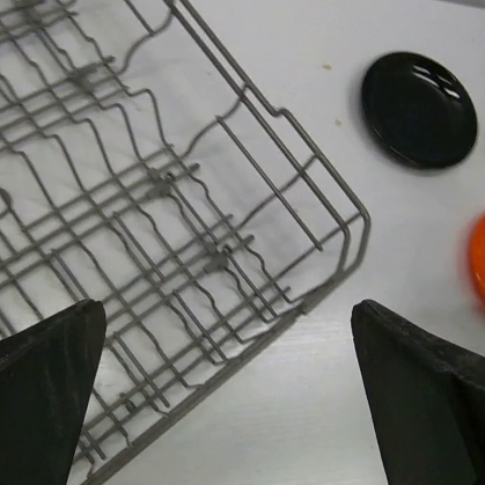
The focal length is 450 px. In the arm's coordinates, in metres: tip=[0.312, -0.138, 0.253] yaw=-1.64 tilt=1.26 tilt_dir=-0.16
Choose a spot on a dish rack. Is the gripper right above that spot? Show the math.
Dish rack: at (75, 140)
Going straight down, the gripper lands at: (161, 377)
Offset right in the image: about -0.087 m
Offset up in the image: about 0.199 m
Image right, in the arm's axes = (cos(yaw), sin(yaw)) = (cos(-1.64), sin(-1.64)) = (-0.069, -0.998)
Image up, in the arm's axes = (-sin(yaw), cos(yaw)) = (0.998, -0.069)
Move = offset right * image right + offset up * image up = -0.087 * (-0.069, -0.998) + 0.199 * (0.998, -0.069) = (0.205, 0.073) m
Goal = tip + move = (0.312, -0.138) + (0.205, 0.073) = (0.517, -0.065) m
Length of the move = sqrt(0.205^2 + 0.073^2) = 0.218 m
Lined up (within 0.02 m)? 0.218 >= 0.02, so no
